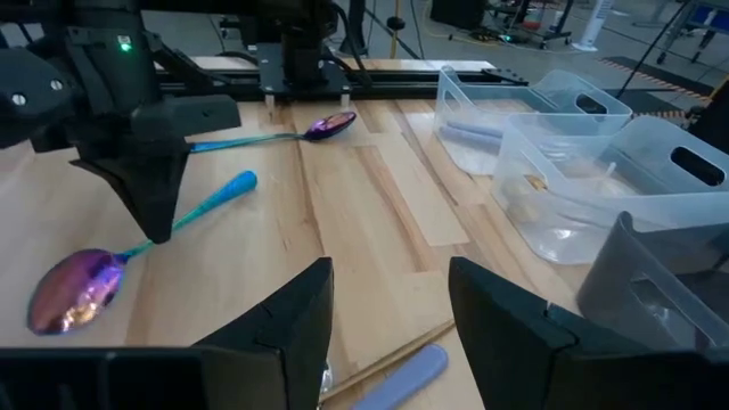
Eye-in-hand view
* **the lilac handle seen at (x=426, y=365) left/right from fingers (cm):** 3.1 to the right
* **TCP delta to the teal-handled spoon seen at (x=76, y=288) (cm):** 19.7 to the left, 7.8 down, 10.8 forward
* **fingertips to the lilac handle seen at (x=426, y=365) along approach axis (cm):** 9.3
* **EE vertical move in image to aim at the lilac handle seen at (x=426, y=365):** down
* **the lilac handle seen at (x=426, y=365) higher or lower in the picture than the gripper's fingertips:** lower
